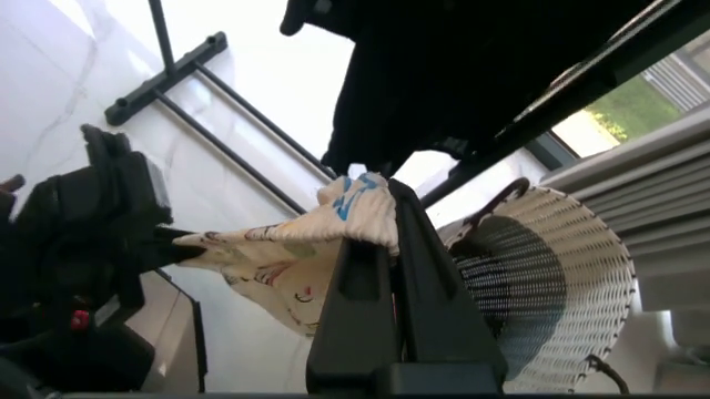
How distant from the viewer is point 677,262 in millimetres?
1019

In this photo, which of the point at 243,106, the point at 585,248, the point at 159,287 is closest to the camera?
the point at 159,287

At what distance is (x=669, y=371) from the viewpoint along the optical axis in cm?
116.2

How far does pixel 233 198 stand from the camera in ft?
3.088

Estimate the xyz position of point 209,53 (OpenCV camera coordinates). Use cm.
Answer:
(-41.7, -42.3, 103.5)

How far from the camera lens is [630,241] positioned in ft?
3.470

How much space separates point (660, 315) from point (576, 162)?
2.163ft

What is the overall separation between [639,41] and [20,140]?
1.132m

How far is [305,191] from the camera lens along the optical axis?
100.8 cm

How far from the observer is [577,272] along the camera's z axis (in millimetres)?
813

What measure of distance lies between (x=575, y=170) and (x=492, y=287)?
1.510ft

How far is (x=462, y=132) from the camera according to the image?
20.95 inches

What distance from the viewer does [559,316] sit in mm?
792

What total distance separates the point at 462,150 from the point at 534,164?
0.855 meters

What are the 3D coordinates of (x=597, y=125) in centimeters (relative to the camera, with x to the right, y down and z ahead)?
(83.7, -25.7, 123.1)

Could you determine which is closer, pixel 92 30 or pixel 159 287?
pixel 159 287

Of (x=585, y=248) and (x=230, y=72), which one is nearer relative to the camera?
(x=585, y=248)

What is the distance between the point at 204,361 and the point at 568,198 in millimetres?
741

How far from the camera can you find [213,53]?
3.427 ft

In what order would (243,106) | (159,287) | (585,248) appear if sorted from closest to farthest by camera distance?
(159,287)
(585,248)
(243,106)

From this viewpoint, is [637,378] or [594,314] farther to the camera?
[637,378]

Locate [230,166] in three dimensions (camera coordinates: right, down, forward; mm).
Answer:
(-330, -90, 966)

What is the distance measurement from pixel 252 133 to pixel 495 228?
0.691m
